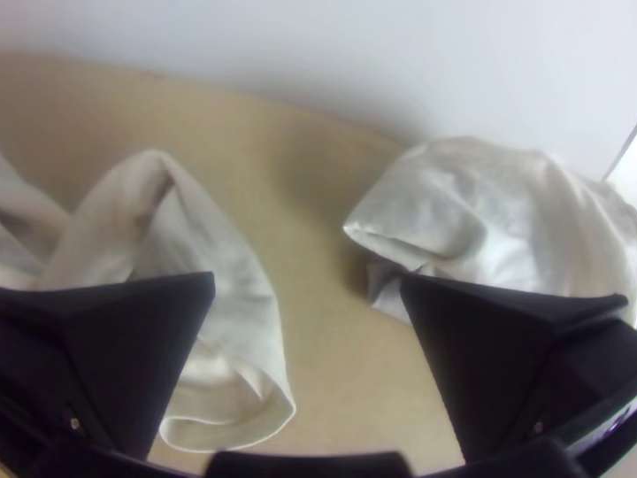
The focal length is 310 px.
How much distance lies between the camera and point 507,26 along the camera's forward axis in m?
0.323

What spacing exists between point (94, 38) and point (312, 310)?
2.076 ft

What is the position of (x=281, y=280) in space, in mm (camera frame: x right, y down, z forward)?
(-24, 28, 202)

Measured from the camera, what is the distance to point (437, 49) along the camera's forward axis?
1.250 feet

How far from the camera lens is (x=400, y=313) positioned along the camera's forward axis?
0.196 m

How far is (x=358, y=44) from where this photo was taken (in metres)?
0.396

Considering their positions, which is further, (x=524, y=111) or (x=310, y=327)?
(x=524, y=111)

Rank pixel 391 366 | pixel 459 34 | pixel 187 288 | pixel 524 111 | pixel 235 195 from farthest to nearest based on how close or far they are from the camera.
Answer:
1. pixel 524 111
2. pixel 459 34
3. pixel 235 195
4. pixel 391 366
5. pixel 187 288

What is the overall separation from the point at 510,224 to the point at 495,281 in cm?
4.1

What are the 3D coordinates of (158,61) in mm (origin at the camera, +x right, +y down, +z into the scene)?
(-291, -313, 425)

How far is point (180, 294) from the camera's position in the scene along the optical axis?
0.270ft

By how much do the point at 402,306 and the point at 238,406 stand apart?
0.119 m

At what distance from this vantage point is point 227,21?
0.377m

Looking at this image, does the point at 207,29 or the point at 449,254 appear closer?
the point at 449,254

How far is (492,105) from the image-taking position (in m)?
0.433

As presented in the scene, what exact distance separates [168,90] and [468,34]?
1.471 feet

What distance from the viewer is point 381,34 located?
378 millimetres

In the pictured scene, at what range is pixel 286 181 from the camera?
0.268 metres

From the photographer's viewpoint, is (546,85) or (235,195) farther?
(546,85)

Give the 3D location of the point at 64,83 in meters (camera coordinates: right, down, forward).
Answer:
(-0.348, -0.198, 0.262)

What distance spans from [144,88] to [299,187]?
249mm

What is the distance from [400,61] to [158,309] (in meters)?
0.480

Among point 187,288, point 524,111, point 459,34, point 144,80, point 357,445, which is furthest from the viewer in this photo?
point 524,111
